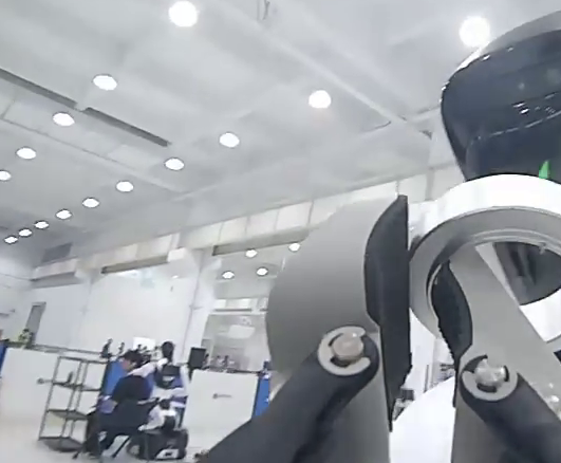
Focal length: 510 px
Prompt: Please compare the spot at [208, 35] and the spot at [330, 181] and say which is nearer to the camera.
Response: spot at [208, 35]

Prompt: i need the depth for the spot at [464, 92]
[centimeters]
Response: 33

Prompt: Quick one: the spot at [113, 388] or the spot at [56, 220], which is farther out from the camera?
Response: spot at [56, 220]

